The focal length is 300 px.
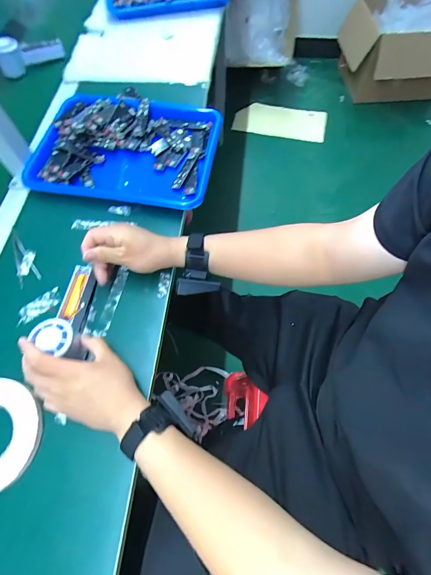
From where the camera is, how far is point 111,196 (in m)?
0.516

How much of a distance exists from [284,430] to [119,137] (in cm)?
58.7

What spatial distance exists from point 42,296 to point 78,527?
31.4 cm

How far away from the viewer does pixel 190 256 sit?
44.2 cm

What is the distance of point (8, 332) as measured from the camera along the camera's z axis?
0.445 m

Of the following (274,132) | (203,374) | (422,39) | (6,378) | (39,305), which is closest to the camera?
(6,378)

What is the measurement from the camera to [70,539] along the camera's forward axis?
14.09 inches

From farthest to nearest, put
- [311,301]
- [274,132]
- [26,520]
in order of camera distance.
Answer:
[274,132], [311,301], [26,520]

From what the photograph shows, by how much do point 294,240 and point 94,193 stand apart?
0.350 m

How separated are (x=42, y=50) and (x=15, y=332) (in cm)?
67.2

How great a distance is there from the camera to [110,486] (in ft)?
1.270

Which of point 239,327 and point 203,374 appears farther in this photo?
point 203,374

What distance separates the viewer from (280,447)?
41.9cm

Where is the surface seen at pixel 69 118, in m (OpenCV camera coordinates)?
(-0.284, -0.329, 0.586)

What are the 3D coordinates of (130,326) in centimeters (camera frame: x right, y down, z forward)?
(-12.8, 5.9, 45.3)

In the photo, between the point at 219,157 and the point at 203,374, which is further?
the point at 219,157

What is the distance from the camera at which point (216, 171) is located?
1.574 metres

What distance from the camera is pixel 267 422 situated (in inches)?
18.10

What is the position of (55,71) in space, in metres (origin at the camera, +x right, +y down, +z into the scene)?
(-0.411, -0.554, 0.773)

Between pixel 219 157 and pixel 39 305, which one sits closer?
pixel 39 305

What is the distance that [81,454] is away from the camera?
39.0cm

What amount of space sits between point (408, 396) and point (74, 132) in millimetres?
655

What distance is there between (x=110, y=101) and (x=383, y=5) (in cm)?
170.9
